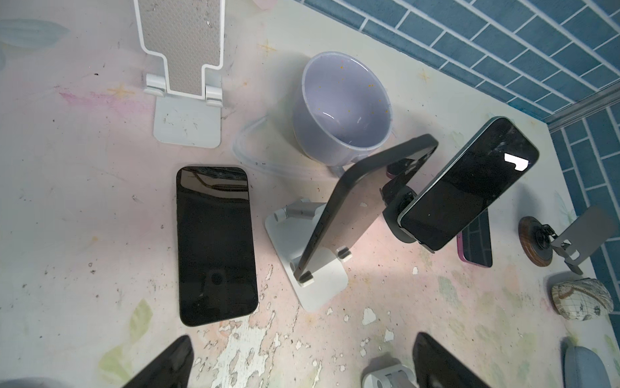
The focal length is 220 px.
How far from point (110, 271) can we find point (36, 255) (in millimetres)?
54

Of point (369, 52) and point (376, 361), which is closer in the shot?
point (376, 361)

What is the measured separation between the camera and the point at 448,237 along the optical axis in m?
0.287

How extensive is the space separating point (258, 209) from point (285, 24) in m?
0.288

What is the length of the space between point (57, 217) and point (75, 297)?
6.7cm

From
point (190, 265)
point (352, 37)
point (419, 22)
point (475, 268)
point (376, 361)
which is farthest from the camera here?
point (419, 22)

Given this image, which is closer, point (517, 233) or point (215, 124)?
point (215, 124)

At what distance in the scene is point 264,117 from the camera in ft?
0.991

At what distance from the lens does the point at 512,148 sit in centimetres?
25.2

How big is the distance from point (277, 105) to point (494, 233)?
1.437ft

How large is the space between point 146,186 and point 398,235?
0.319m

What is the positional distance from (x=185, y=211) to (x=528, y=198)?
66.4cm

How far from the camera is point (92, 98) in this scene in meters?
0.228

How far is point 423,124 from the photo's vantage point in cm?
43.7

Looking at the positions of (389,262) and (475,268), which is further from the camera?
(475,268)

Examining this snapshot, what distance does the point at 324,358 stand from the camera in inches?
9.16

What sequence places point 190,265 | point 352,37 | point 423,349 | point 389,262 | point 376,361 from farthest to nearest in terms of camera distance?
1. point 352,37
2. point 389,262
3. point 376,361
4. point 190,265
5. point 423,349

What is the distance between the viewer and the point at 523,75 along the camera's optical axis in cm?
56.9

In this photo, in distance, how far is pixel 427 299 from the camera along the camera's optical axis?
12.28 inches

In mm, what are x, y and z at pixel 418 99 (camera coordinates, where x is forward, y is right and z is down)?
(454, 207, -166)

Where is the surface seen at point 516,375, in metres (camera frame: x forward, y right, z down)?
(0.334, 0.318, 0.260)

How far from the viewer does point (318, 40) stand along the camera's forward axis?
392 millimetres

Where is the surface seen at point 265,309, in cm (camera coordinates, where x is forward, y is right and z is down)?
(22.6, -4.8, 11.5)
